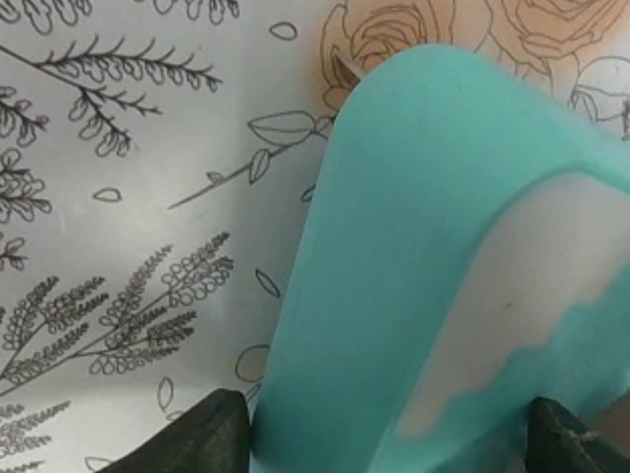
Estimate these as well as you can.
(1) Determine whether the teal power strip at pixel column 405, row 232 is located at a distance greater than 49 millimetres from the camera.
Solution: yes
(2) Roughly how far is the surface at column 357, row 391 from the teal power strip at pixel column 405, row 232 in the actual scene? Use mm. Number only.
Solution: 27
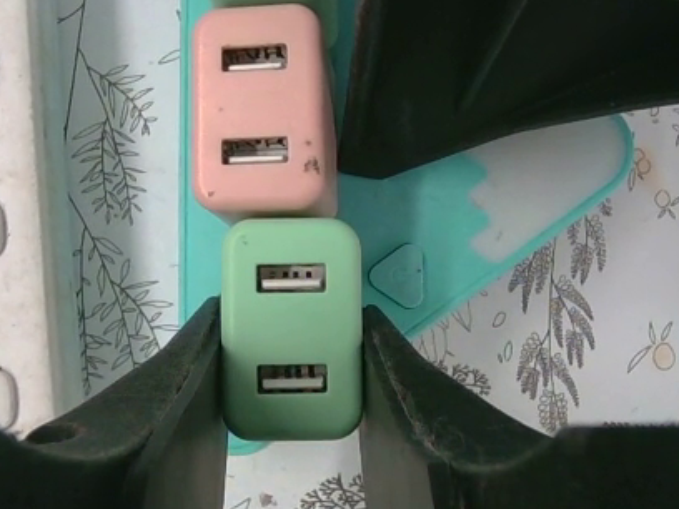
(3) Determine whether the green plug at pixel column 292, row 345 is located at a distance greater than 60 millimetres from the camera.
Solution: yes
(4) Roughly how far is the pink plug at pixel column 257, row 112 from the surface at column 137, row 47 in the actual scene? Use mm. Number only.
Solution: 97
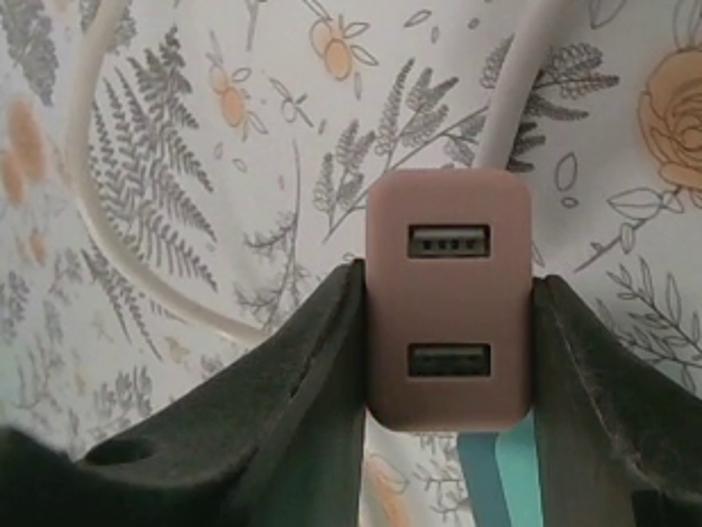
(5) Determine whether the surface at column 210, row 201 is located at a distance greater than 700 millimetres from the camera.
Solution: no
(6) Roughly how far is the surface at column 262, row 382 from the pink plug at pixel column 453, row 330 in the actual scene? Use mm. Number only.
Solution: 44
